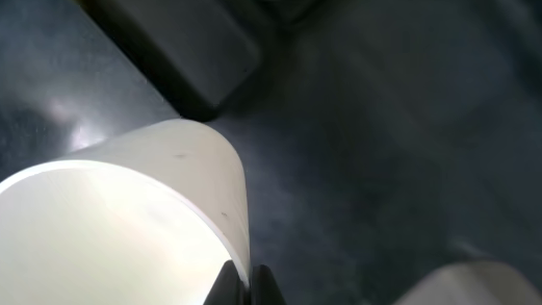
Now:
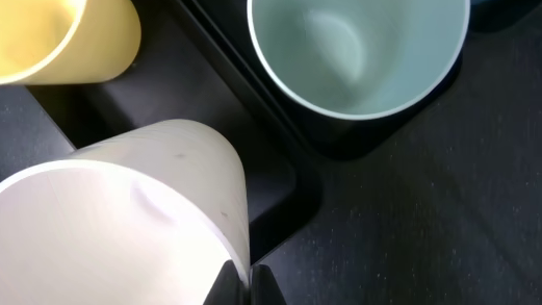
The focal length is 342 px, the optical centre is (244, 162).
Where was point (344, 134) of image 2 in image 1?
[279, 31]
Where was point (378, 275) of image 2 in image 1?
[310, 133]
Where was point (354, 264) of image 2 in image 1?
[293, 127]
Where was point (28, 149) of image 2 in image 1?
[42, 54]
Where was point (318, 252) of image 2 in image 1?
[267, 119]
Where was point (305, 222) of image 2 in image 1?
[256, 97]
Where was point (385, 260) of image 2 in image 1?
[315, 122]
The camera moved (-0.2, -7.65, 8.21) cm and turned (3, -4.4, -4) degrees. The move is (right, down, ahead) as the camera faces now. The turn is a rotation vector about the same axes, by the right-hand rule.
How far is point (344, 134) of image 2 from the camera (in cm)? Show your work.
Same point in image 1: (279, 31)
Lens distortion: small
With the camera's turn undone = (279, 31) rotated by (-3, 4.4, 4) degrees = (313, 53)
Parallax in y = 53 - 134 = -81 px
Pixels from centre = 53 - 162 = -109 px
Depth = (focal length × move down - pixels from centre × move ahead) / parallax = (342 × (-7.65) - (-109) × 8.21) / (-81) = (-2616.3 - (-894.89)) / (-81) = -1721.41 / (-81) = 21.3 cm
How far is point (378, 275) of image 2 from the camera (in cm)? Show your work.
Same point in image 1: (310, 133)
Lens distortion: small
With the camera's turn undone = (310, 133) rotated by (-3, 4.4, 4) degrees = (339, 156)
Parallax in y = 156 - 275 = -119 px
Pixels from centre = 156 - 162 = -6 px
Depth = (focal length × move down - pixels from centre × move ahead) / parallax = (342 × (-7.65) - (-6) × 8.21) / (-119) = (-2616.3 - (-49.26)) / (-119) = -2567.04 / (-119) = 21.6 cm
